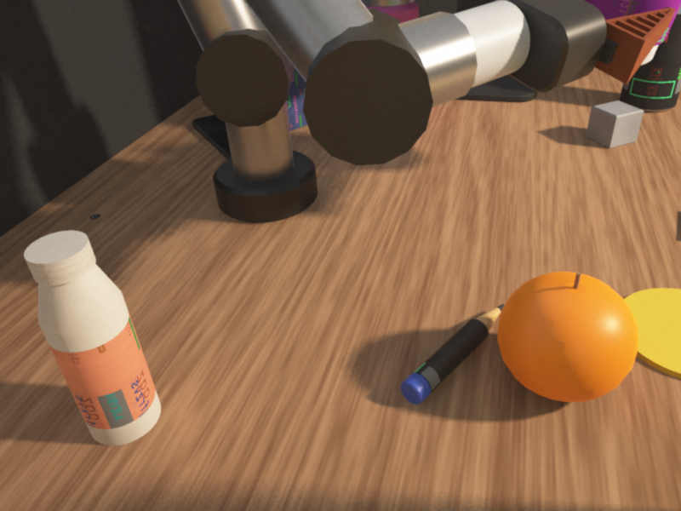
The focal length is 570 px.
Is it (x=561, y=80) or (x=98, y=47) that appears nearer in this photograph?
(x=561, y=80)

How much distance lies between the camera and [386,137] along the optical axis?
1.144 ft

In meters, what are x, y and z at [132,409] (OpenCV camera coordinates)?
(-0.120, 0.089, 0.326)

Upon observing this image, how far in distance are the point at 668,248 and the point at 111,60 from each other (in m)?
0.623

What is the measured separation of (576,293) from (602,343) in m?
0.030

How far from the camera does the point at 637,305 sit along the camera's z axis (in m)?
0.406

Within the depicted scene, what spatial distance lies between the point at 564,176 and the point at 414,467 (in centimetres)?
38.5

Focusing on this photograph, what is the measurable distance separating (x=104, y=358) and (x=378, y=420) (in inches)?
6.28

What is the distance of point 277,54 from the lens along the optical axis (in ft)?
1.499

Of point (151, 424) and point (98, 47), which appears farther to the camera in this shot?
point (98, 47)

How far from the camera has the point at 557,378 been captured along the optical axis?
1.015 feet

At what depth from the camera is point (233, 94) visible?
0.476m

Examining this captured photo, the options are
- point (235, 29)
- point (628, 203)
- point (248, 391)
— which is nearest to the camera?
point (248, 391)

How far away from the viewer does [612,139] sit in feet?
2.045

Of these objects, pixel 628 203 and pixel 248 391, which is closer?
pixel 248 391

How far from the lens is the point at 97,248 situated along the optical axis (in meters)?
0.519

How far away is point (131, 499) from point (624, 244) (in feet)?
1.362

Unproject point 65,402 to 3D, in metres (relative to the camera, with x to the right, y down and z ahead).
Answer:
(-0.178, 0.095, 0.366)

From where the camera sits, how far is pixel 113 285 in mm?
305

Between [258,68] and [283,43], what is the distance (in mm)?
106

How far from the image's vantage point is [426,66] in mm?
358

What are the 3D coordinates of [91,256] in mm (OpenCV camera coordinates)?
(-126, 1, 286)

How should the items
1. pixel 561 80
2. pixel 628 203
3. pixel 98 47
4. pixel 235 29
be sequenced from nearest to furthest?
pixel 561 80, pixel 235 29, pixel 628 203, pixel 98 47
